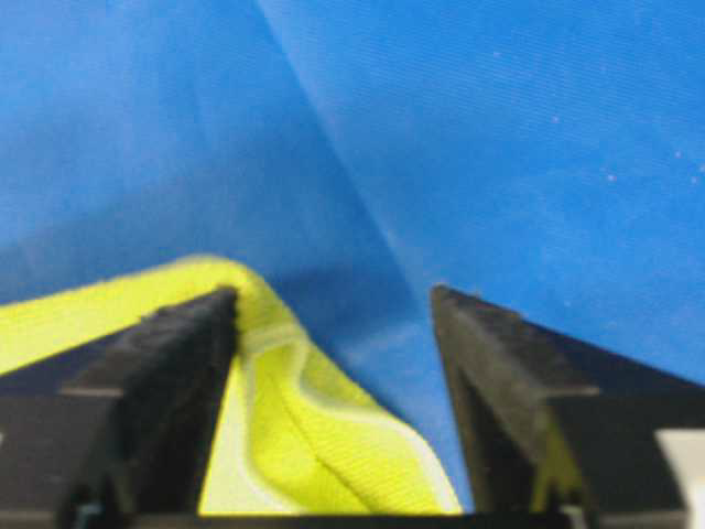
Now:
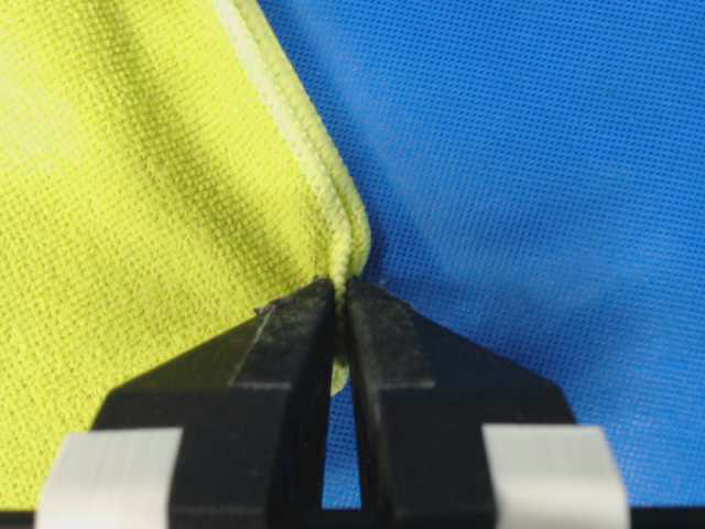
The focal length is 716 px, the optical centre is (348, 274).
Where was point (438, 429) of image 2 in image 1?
on the gripper
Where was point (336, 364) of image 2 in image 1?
on the gripper
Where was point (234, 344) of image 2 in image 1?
on the gripper
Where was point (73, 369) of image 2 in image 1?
out of view
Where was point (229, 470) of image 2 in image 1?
on the gripper
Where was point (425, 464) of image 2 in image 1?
on the gripper
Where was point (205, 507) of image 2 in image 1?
on the gripper
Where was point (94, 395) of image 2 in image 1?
out of view
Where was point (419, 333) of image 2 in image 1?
on the gripper
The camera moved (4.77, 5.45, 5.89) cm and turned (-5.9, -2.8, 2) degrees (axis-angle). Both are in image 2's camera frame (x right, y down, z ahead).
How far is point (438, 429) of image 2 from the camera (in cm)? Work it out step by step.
Same point in image 1: it moves with the camera, so can't triangulate
Estimated depth: about 8.0 cm
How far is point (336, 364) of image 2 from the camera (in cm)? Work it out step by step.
Same point in image 1: it moves with the camera, so can't triangulate
Estimated depth: about 15.1 cm
